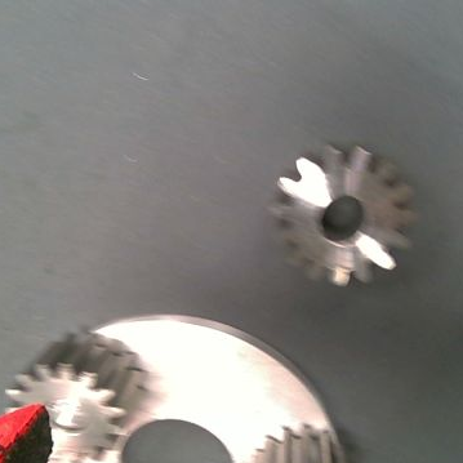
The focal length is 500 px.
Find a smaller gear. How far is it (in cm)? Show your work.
Location: (85, 375)
Edge pixels: (45, 351), (119, 430)
Size in the image = √((119 − 45)² + (430 − 351)²) = 108 px
True size ≈ 4.0 cm
Depth = focal length × true size / size in the image = 500 × 4.0 / 108 = 18.5 cm
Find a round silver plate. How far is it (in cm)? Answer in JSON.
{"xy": [214, 378], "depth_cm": 18.8}
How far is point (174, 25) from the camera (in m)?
0.155
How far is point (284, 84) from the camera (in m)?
0.158
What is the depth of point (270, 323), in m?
0.188
